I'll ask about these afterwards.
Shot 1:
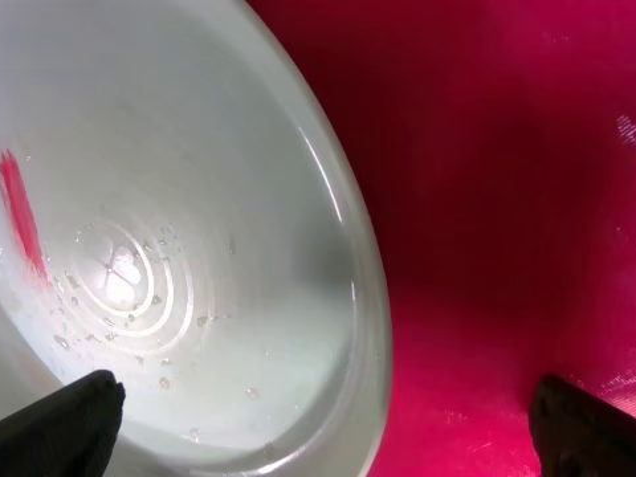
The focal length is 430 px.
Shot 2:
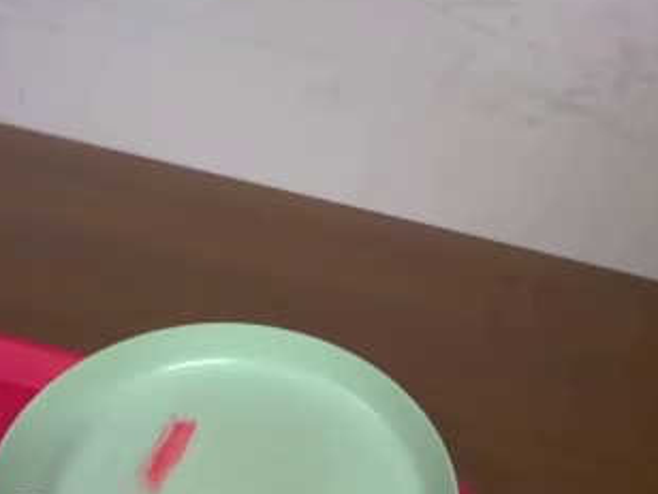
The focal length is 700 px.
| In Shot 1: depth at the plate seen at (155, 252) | 12.9 cm |
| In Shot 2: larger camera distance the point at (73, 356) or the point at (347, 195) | the point at (347, 195) |
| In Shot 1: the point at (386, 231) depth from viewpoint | 10.3 cm |
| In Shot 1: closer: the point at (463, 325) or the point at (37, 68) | the point at (463, 325) |
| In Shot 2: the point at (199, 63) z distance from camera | 59.8 cm |
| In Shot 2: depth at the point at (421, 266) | 55.7 cm |
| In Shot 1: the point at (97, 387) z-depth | 8.7 cm |
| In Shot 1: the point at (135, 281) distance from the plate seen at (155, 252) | 1.5 cm |
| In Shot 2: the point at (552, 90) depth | 56.5 cm |
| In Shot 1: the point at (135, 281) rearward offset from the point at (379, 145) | 3.9 cm |
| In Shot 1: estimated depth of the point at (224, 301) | 12.3 cm |
